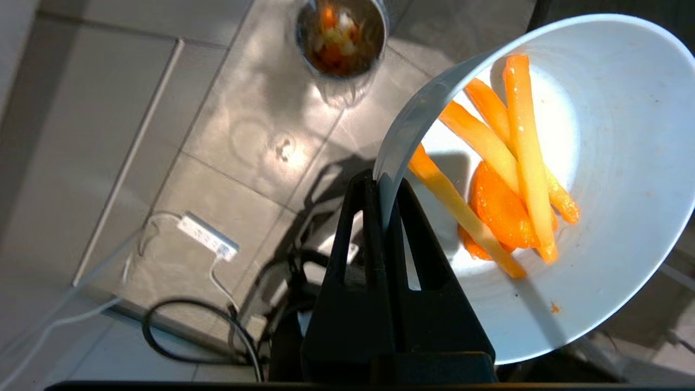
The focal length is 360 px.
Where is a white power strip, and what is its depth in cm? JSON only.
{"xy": [194, 227], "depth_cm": 117.1}
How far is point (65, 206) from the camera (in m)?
0.535
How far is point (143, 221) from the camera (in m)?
1.063
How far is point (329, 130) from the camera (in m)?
1.112
